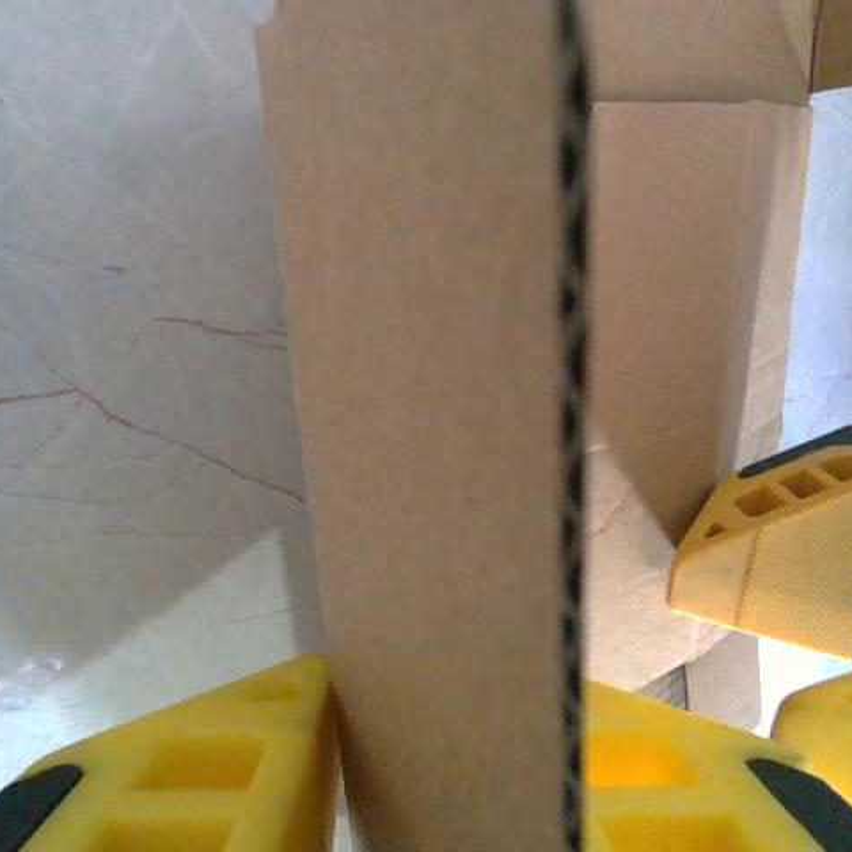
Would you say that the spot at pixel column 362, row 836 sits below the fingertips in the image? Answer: Yes.
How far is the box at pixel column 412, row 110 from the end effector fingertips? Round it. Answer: About 7 centimetres from the box at pixel column 412, row 110.
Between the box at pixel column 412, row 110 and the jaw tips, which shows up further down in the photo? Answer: In the photo, the jaw tips appear further down.
